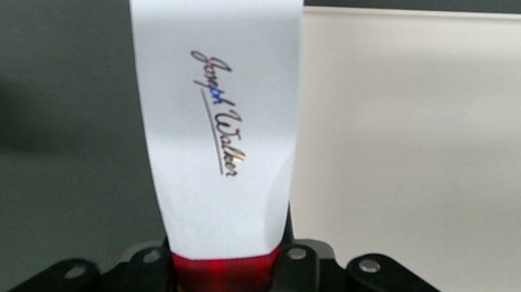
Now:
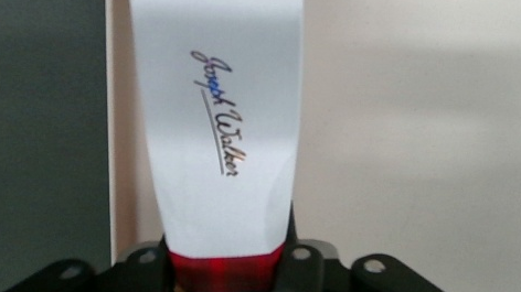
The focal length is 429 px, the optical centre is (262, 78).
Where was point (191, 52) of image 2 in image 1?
moved
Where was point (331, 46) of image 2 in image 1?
[345, 82]
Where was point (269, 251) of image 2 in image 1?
moved
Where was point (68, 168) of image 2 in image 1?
hidden
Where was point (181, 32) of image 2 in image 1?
moved
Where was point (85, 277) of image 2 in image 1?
on the gripper
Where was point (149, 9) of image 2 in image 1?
moved
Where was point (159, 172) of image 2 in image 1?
moved
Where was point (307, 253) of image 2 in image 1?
on the gripper
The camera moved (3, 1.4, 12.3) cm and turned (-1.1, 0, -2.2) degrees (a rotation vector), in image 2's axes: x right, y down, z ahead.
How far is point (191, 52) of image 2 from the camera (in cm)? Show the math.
Match in image 1: it moved, so can't triangulate
Estimated depth ~ 10.1 cm
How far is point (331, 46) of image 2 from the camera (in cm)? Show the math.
Match in image 1: (345, 82)
Lens distortion: small
With the camera's turn undone = (345, 82) rotated by (1.1, 0, 2.2) degrees = (345, 77)
Shift in y = 77 - 46 = 31 px
Pixels from centre = 77 - 78 = -1 px
Depth = (focal length * move down - pixels from centre * move ahead) / shift = (429 * 1.4 - (-1) * 12.3) / 31 = (600.6 - (-12.3)) / 31 = 612.9 / 31 = 19.8 cm
